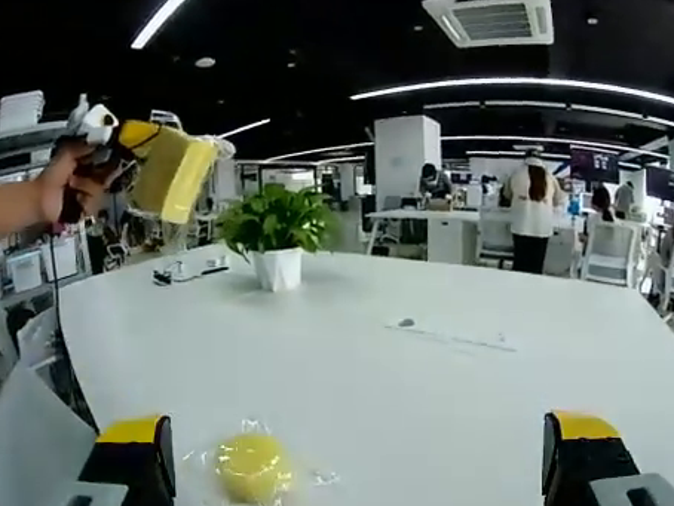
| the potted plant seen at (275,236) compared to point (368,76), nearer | the potted plant seen at (275,236) |
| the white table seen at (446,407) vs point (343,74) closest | the white table seen at (446,407) |
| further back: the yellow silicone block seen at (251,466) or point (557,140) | point (557,140) |
